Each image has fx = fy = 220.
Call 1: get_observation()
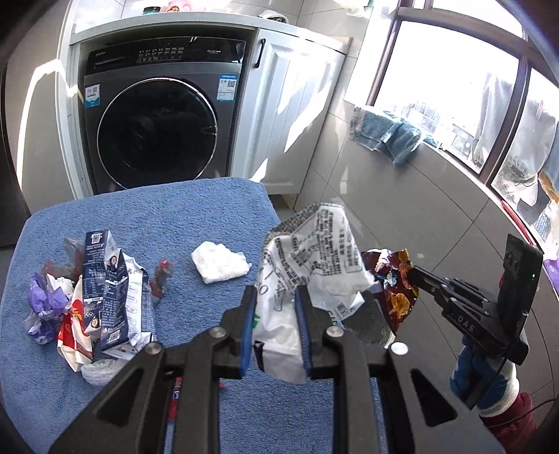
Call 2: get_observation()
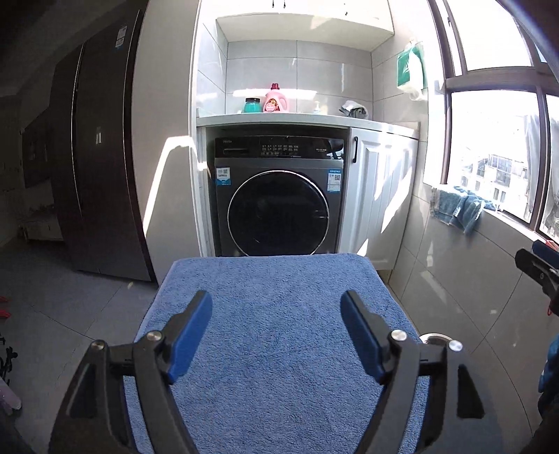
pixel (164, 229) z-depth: 96 cm
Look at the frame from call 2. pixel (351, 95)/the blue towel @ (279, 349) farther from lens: Pixel (351, 95)
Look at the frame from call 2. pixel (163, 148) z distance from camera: 80 cm
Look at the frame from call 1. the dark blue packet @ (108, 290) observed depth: 18 cm
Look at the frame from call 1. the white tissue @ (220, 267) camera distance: 29 cm
